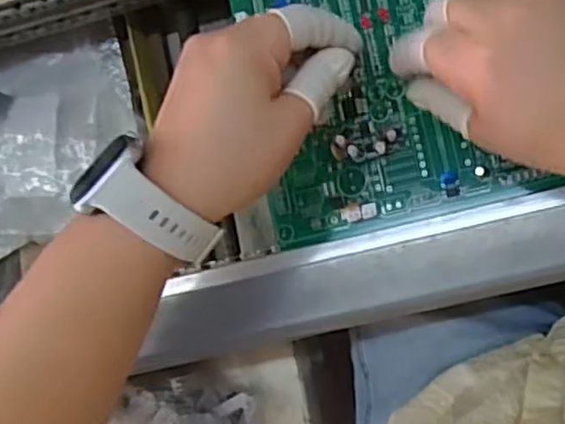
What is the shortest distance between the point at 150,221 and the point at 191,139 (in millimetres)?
37

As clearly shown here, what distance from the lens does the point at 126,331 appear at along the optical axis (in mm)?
326

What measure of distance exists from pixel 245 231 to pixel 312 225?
0.113 metres

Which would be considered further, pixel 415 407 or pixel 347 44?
pixel 415 407

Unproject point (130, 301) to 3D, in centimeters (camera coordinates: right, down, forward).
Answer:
(-6.4, 3.9, 32.2)

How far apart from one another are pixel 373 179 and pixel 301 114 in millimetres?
83

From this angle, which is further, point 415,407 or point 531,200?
point 415,407

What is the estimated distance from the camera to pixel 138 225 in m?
0.294

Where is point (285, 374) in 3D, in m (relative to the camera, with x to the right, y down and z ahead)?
(0.007, 0.146, 0.624)

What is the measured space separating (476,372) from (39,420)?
279 millimetres

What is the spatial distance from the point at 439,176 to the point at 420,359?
202 mm

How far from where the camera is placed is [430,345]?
0.514 meters

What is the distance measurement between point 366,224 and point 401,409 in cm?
19.4

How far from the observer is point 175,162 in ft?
0.972

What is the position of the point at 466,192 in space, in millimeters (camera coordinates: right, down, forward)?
(101, -11, 361)

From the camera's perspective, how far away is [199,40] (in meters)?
0.318

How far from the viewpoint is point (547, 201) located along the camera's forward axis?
336mm

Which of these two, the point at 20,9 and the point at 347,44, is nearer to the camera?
the point at 347,44

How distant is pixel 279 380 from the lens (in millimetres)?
624

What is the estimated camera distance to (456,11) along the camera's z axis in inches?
11.10

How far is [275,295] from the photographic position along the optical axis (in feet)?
1.273
